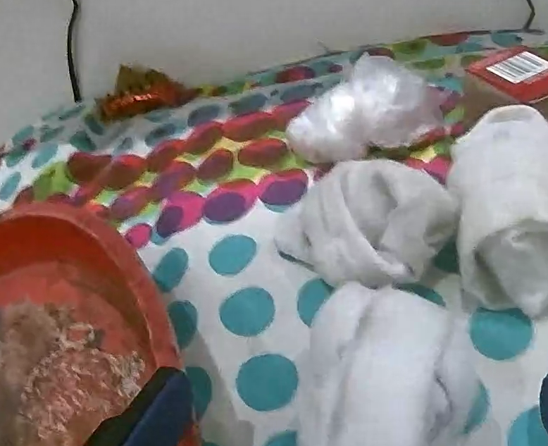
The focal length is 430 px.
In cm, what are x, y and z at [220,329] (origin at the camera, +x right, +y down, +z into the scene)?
(-2.3, 4.4, 17.9)

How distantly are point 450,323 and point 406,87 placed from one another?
0.132m

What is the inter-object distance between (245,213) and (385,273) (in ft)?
0.314

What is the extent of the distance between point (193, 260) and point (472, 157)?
13.7 centimetres

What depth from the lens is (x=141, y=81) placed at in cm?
34.0

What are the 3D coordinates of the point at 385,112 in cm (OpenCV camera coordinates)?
(5.2, -5.4, 20.1)

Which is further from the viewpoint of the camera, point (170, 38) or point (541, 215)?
point (170, 38)

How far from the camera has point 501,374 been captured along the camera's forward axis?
0.130 m

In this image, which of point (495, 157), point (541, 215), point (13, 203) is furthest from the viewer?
point (13, 203)

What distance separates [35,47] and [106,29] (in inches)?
2.99

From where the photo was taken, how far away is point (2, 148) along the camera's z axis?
0.340 metres

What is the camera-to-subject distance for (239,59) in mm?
334

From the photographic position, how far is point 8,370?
20.3 centimetres

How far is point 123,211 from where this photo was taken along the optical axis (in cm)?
25.7

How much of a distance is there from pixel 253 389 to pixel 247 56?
0.263m

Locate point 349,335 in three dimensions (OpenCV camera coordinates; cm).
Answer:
(2.0, 3.0, 11.3)

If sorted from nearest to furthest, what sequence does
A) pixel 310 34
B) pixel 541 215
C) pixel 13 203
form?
pixel 541 215 < pixel 13 203 < pixel 310 34

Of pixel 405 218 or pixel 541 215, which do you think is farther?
pixel 405 218

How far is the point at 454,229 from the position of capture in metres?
0.140

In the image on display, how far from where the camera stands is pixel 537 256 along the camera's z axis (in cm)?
11.7

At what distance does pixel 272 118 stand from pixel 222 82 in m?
0.086

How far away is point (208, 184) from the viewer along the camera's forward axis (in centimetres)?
24.9
